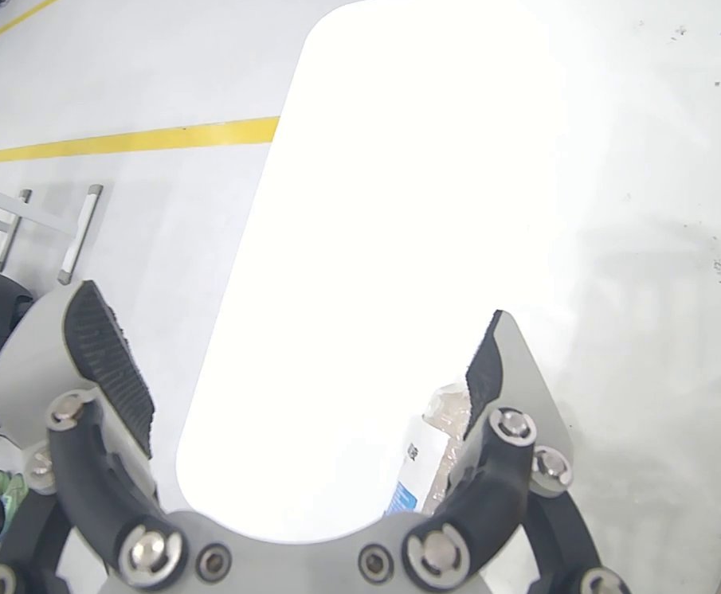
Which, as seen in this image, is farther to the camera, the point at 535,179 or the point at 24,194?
the point at 24,194

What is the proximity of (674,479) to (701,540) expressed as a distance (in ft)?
0.123

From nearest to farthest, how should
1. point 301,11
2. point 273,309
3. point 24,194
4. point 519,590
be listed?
point 519,590 < point 273,309 < point 301,11 < point 24,194

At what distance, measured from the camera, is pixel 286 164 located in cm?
42.0

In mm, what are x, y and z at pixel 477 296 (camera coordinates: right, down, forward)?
(92, 0, 319)

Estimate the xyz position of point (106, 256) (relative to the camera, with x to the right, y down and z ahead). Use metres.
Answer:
(-1.044, -0.168, 1.425)

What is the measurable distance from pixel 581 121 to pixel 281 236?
0.281 meters

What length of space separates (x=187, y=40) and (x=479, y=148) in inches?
73.06

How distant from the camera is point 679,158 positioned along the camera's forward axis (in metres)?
0.294

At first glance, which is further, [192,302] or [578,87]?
[192,302]

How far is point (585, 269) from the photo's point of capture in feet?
0.979

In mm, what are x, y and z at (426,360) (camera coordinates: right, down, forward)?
(53, 51, 320)

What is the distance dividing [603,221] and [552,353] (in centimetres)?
10.5

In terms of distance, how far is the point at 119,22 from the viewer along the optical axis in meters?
1.882

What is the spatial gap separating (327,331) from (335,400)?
2.47 inches

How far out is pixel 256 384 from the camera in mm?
367

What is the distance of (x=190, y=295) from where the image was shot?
1.225 metres

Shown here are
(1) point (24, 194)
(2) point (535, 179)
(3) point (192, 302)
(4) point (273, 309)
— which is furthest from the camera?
(1) point (24, 194)

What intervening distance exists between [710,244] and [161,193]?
61.80 inches

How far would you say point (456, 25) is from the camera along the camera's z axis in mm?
386

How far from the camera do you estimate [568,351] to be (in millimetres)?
289

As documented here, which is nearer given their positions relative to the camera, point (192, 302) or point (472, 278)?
point (472, 278)

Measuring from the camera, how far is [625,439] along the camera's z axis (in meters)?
0.266
